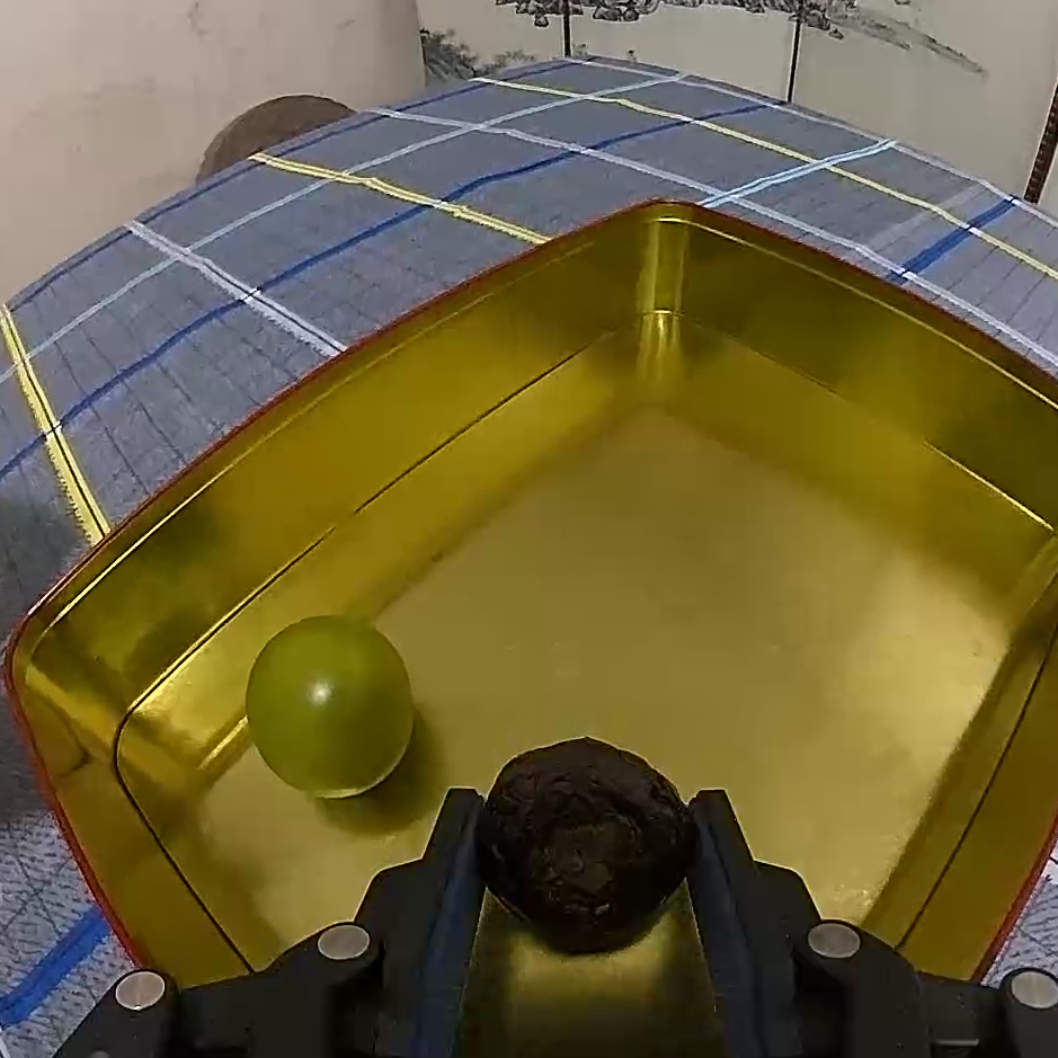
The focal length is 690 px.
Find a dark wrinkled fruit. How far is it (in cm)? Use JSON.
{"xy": [586, 843], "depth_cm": 10.1}
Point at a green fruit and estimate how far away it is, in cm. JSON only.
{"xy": [330, 708], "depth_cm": 12.2}
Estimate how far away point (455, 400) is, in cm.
18.9
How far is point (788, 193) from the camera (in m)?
0.31
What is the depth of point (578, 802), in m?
0.10
